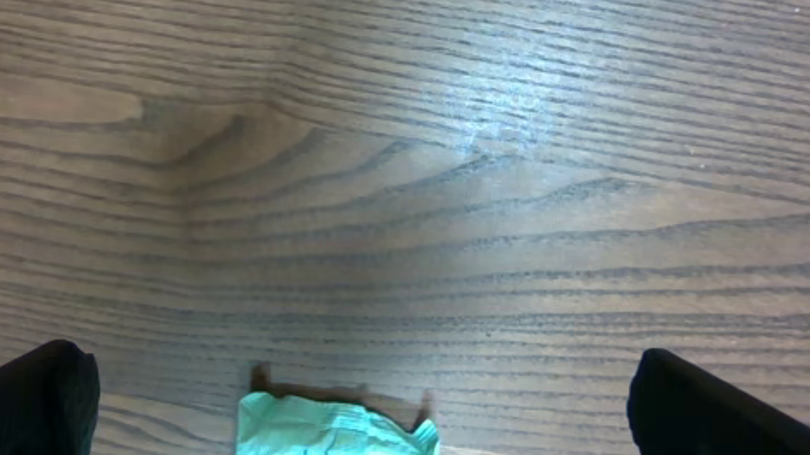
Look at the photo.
Operator: From the camera, how far is the green packet? Report lengths in inches.
Robot: 8.2 in
Operator: Which way is the green packet from the gripper, left or right?
Robot: Left
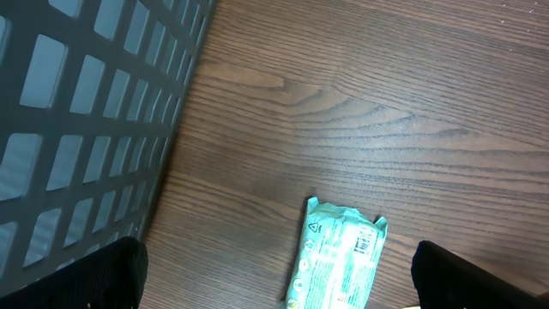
Operator: From the camera, how far is the green packet? Report lengths in inches.
Robot: 10.2 in
Operator: Which way is the green packet from the gripper, left or right?
Robot: Right
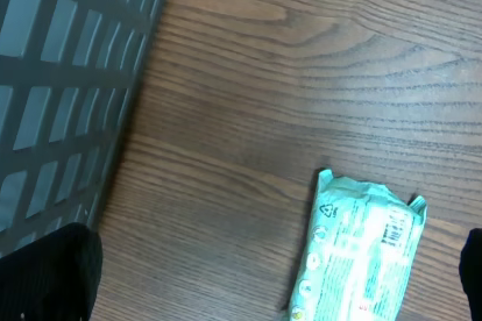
Operator: From the camera, how far is the green packet? Report lengths in inches.
Robot: 10.2 in
Operator: Which way is the green packet from the gripper, left or right?
Robot: Right
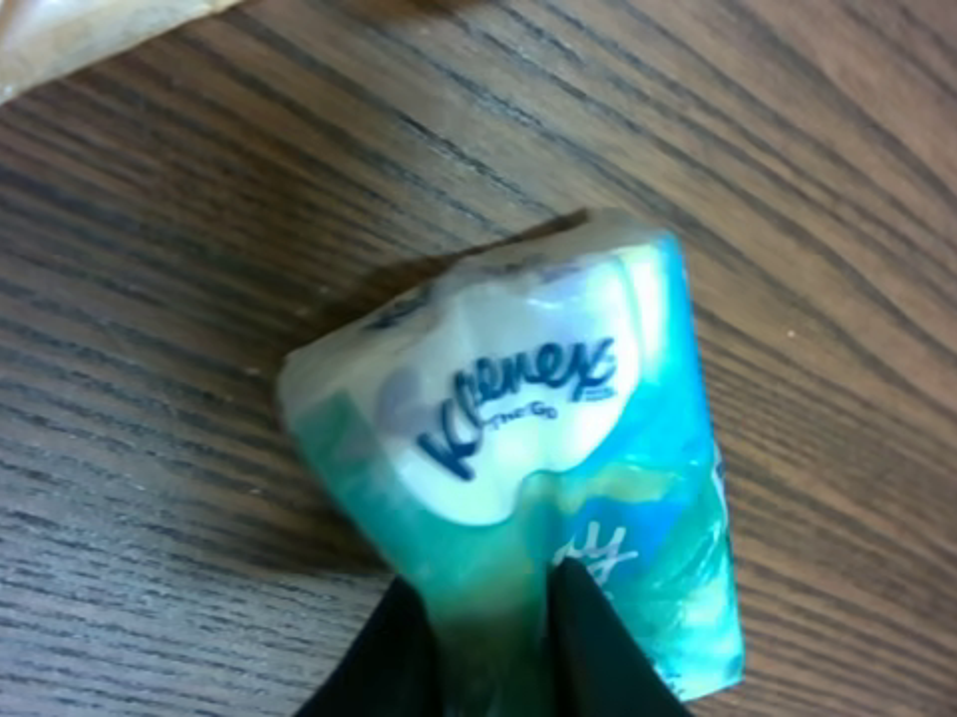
Operator: From the camera, how far is the packet at (497, 409)? Report lengths in inches.
Robot: 3.2 in
